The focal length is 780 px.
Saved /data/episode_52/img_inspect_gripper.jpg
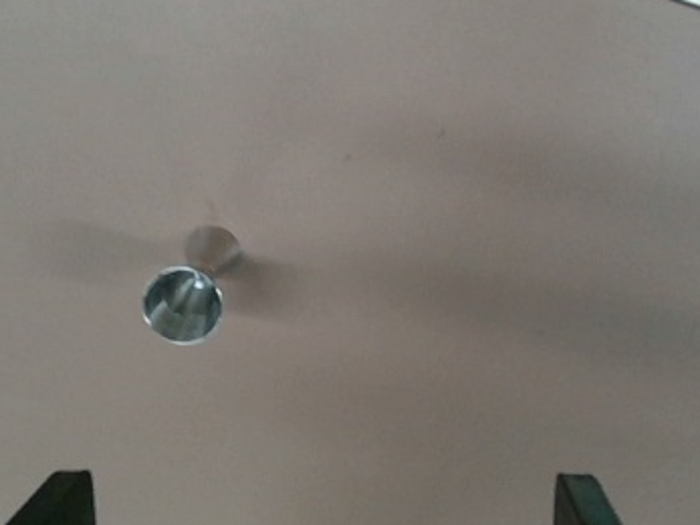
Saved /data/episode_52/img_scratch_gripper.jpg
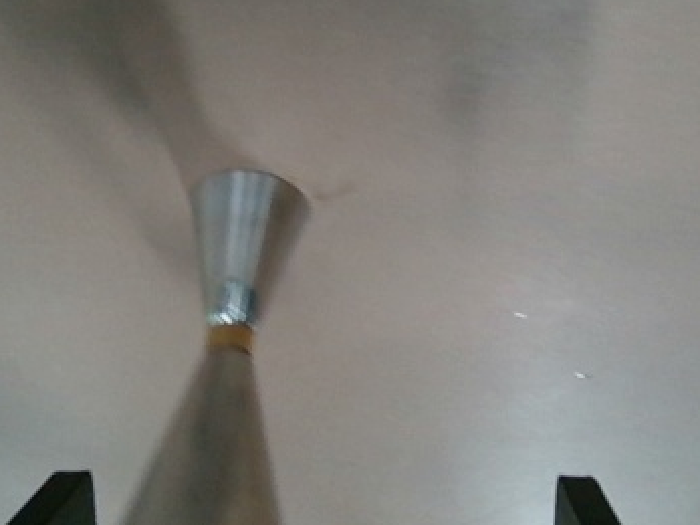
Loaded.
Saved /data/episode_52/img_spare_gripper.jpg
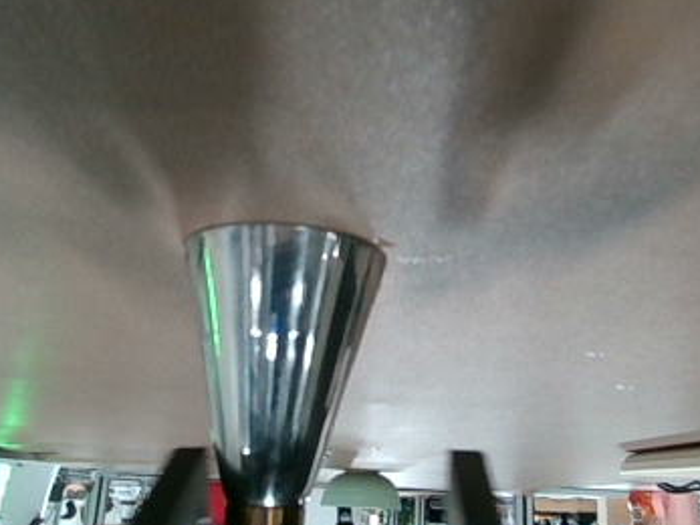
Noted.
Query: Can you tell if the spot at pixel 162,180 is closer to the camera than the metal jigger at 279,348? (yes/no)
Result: yes
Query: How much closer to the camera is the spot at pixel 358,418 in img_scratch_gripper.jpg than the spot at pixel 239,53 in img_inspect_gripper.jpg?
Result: 4.5 in
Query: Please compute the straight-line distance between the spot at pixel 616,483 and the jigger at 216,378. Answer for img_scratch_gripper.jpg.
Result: 13.9 in
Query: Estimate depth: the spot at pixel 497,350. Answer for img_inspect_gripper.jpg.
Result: 23.7 in
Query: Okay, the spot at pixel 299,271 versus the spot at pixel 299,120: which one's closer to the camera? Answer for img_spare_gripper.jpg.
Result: the spot at pixel 299,120
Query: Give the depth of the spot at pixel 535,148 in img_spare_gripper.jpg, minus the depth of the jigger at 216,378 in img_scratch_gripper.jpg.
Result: -4.7 in
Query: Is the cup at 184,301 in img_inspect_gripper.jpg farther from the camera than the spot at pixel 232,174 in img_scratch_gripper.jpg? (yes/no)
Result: yes
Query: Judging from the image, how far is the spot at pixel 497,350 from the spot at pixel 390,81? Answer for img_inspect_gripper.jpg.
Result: 8.6 in
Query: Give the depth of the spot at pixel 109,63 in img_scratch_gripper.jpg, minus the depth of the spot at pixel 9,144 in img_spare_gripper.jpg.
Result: 4.0 in
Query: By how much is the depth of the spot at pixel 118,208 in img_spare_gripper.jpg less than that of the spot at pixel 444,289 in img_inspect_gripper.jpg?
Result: 17.7 in
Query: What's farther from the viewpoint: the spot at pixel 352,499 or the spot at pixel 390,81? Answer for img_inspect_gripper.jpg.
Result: the spot at pixel 352,499
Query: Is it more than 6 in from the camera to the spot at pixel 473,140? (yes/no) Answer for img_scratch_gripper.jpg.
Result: yes
